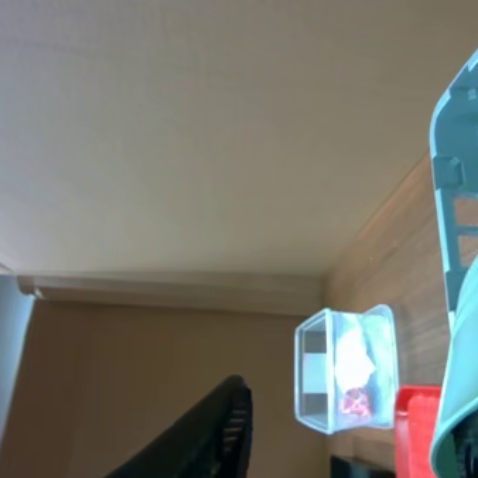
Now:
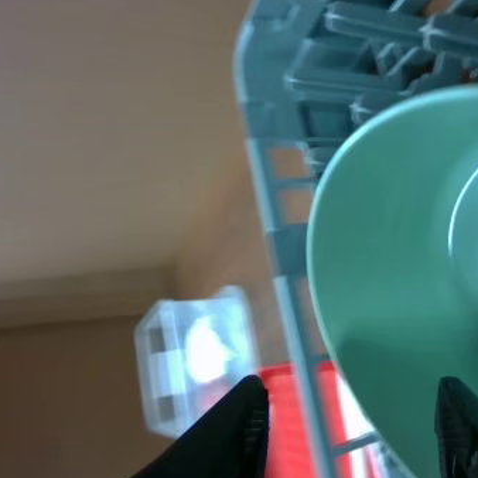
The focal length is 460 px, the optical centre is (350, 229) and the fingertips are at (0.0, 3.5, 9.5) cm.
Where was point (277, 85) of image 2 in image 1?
[468, 146]
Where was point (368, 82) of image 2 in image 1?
out of view
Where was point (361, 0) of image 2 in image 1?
out of view
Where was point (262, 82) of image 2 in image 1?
[451, 140]
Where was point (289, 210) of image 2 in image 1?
[463, 253]
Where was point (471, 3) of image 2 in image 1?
out of view
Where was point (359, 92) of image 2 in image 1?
out of view
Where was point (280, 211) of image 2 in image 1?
[456, 254]
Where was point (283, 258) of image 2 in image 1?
[453, 295]
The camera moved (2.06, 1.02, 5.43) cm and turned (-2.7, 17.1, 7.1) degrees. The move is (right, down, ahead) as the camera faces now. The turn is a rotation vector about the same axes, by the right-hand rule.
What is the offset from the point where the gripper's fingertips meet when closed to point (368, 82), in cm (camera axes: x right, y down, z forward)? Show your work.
Same point in image 1: out of view, so can't triangulate
Estimated depth: about 29.9 cm
Right of the camera = (x - centre x) * depth / focal length = (368 - 350) * 29.9 / 460 = 1.2 cm
Down from the camera = (y - centre y) * depth / focal length = (82 - 229) * 29.9 / 460 = -9.6 cm
From the fingertips = (right, down, depth) - fingertips = (1.2, -9.6, 29.9) - (0.0, 3.5, 9.5) = (1.2, -13.1, 20.4) cm
Between the fingers? no
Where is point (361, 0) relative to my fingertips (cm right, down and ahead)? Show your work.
Same point in image 1: out of view, so can't triangulate
Estimated depth: about 28.9 cm
Right of the camera = (x - centre x) * depth / focal length = (361 - 350) * 28.9 / 460 = 0.7 cm
Down from the camera = (y - centre y) * depth / focal length = (0 - 229) * 28.9 / 460 = -14.4 cm
From the fingertips = (right, down, depth) - fingertips = (0.7, -14.4, 28.9) - (0.0, 3.5, 9.5) = (0.7, -17.9, 19.4) cm
Between the fingers? no
